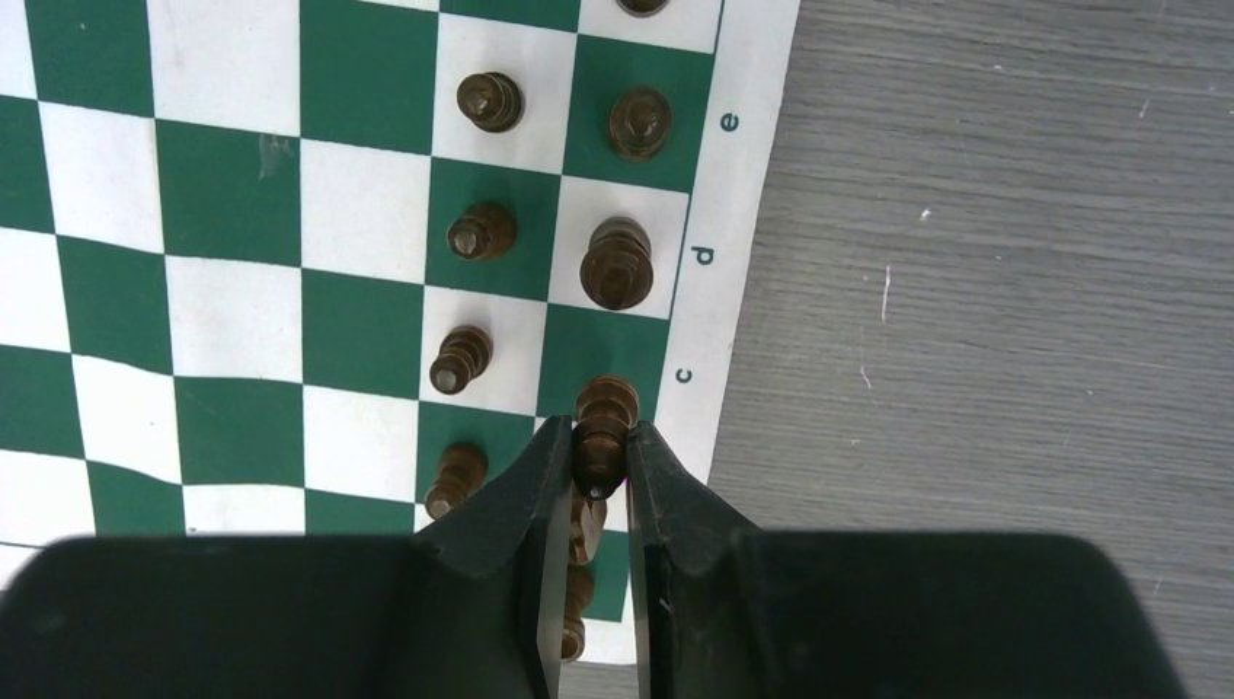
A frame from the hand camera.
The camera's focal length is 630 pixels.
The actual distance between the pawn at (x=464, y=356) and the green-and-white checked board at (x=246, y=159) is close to 8 cm.
